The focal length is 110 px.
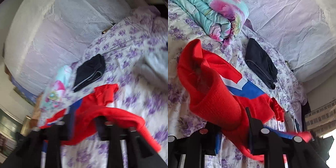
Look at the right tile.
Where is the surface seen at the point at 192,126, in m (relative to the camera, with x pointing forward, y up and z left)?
(0.157, -0.076, 0.102)

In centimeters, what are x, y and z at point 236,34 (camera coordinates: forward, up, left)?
(34.5, 17.3, 5.1)

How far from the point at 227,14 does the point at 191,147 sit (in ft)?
1.183

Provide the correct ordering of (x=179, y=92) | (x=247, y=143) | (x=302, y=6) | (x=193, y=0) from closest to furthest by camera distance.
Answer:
(x=247, y=143) < (x=179, y=92) < (x=193, y=0) < (x=302, y=6)

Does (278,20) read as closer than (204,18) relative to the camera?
No

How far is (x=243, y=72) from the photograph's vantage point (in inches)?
16.88

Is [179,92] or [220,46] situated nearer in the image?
[179,92]

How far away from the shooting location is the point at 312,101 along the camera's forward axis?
1115 mm

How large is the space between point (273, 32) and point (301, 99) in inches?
27.00

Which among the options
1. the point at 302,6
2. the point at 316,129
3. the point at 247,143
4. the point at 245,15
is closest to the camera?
the point at 247,143

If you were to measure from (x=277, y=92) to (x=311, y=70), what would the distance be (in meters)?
0.492

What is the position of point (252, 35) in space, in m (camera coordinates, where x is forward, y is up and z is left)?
(0.682, 0.327, -0.011)

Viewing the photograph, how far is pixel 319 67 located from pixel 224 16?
0.968 m

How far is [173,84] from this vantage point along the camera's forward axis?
0.160 meters

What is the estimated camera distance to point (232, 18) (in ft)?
0.991

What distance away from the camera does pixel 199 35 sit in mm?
271

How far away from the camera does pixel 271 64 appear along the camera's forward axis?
2.195 ft

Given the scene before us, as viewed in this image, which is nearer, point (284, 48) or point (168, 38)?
point (168, 38)

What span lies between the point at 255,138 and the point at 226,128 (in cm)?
2.5

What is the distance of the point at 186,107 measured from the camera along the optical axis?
0.165 m

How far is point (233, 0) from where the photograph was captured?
391mm

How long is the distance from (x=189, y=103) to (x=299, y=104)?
1.046m

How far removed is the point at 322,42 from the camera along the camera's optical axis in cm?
73.1
